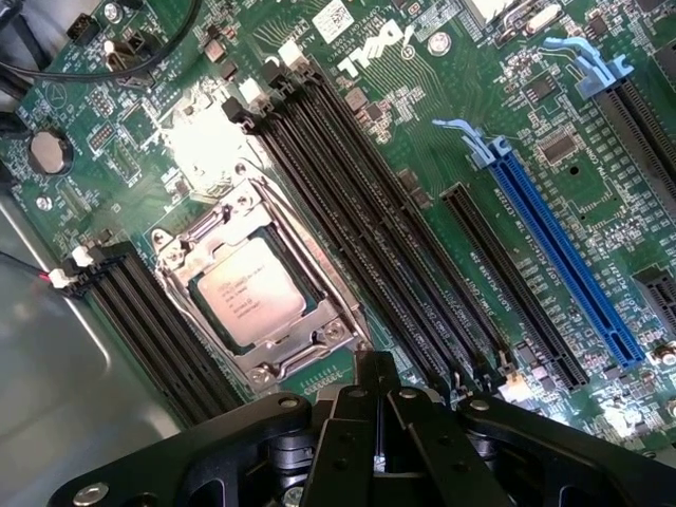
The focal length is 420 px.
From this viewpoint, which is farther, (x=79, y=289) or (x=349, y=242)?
(x=79, y=289)

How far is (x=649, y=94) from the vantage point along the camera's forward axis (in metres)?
0.138

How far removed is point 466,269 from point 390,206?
0.130ft

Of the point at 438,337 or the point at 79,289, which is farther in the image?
the point at 79,289

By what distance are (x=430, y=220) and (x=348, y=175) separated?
3.7 cm

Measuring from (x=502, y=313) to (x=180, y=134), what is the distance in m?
0.158

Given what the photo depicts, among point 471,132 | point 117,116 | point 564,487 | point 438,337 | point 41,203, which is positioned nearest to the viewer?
point 564,487

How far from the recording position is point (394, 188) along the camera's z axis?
16.1cm

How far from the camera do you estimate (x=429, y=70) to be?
6.03 inches

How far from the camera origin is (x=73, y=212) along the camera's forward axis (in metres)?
0.211

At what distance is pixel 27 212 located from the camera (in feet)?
0.717

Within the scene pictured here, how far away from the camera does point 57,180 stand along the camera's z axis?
0.209m

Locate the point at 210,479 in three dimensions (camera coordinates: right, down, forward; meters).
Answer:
(-0.027, 0.046, 0.086)

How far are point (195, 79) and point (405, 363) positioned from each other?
15.3 centimetres

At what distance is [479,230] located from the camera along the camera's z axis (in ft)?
0.497

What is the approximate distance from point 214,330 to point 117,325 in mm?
58

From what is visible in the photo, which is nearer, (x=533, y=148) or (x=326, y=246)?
(x=533, y=148)

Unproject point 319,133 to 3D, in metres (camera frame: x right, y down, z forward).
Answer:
(-0.007, -0.049, 0.164)

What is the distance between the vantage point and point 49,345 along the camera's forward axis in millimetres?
197

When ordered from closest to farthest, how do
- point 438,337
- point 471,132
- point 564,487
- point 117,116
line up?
1. point 564,487
2. point 471,132
3. point 438,337
4. point 117,116

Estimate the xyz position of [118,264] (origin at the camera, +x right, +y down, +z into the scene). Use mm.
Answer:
(-108, 3, 204)

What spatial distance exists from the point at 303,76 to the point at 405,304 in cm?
9.6

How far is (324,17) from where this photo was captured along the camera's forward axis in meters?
0.158
